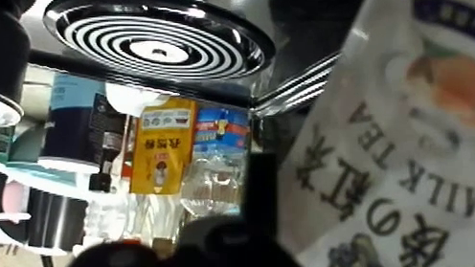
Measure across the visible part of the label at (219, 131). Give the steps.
Real size ≈ 7.4 cm
Opposite edges: (194, 131), (248, 131)
Size in pixels = 248 - 194 = 54 px
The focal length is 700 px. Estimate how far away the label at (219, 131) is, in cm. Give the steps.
Depth = focal length · real size / size in pixels = 700 · 7.4 / 54 = 95.9 cm
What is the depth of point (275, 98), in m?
0.845
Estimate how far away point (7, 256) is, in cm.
189.3
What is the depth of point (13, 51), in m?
0.630
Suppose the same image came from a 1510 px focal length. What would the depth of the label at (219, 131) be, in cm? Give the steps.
Depth = focal length · real size / size in pixels = 1510 · 7.4 / 54 = 206.9 cm
